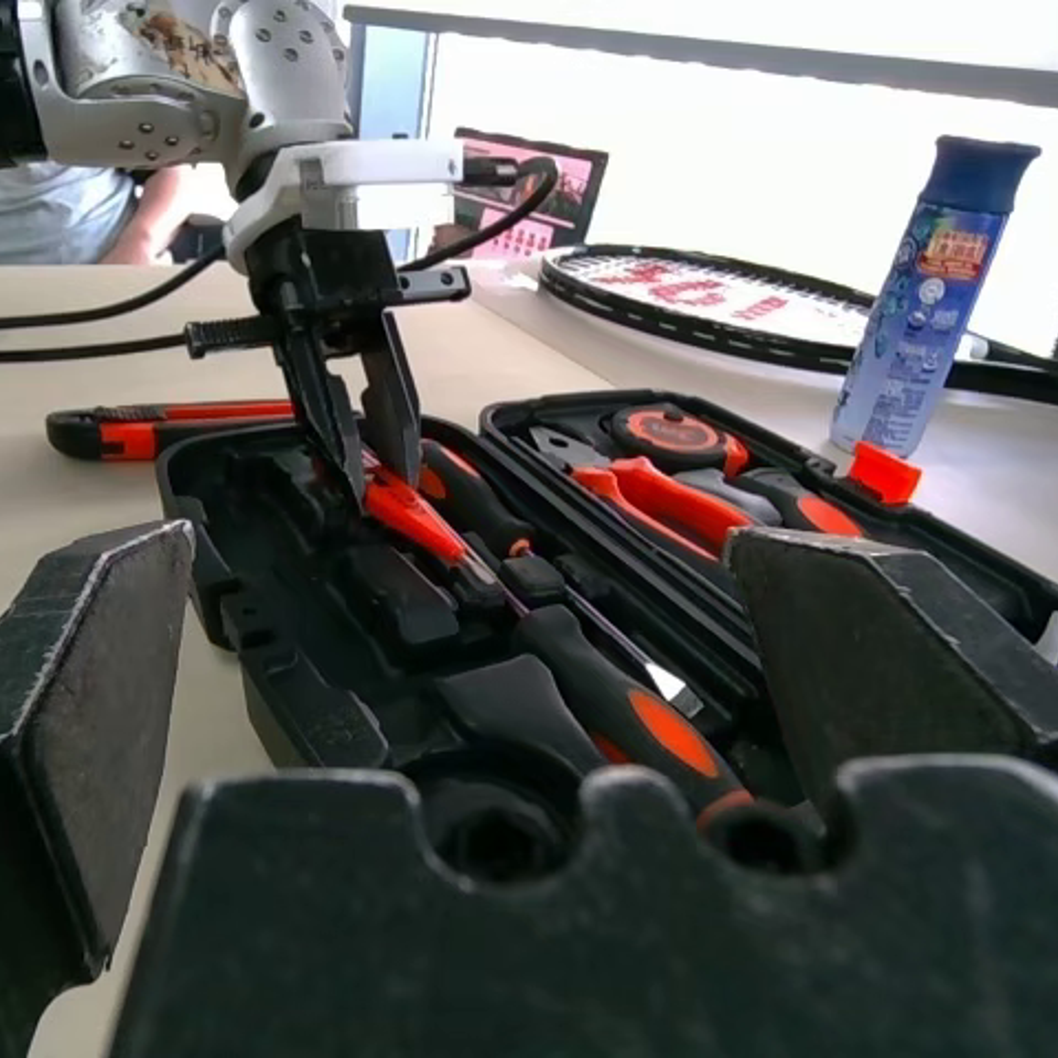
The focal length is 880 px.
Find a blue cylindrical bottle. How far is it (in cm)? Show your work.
Position in the image: (915, 329)
Edge pixels: (889, 277), (971, 311)
Apparent size = sqrt((971 - 889)^2 + (311 - 277)^2) = 89 px
Physical size ≈ 4.6 cm
Depth = focal length * physical size / apparent size = 880 * 4.6 / 89 = 45.5 cm
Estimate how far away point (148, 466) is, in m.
0.38
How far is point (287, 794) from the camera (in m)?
0.05
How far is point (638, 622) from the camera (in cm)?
28.1
